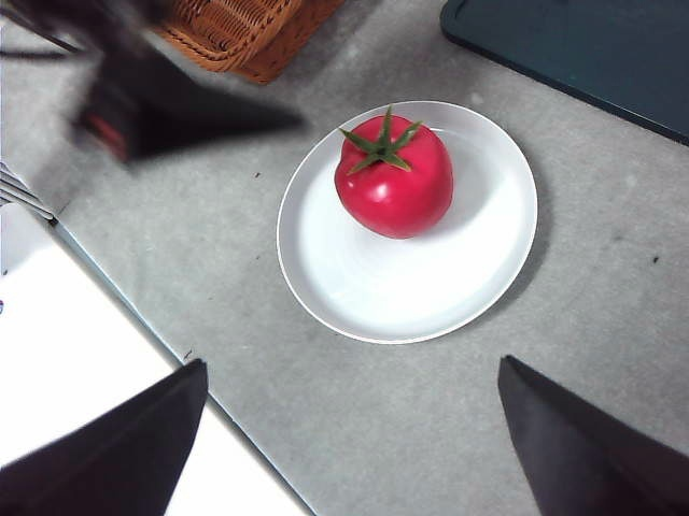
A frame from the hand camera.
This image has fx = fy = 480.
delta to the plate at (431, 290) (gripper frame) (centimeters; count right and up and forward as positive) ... [5, -7, 20]
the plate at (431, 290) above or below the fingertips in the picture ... above
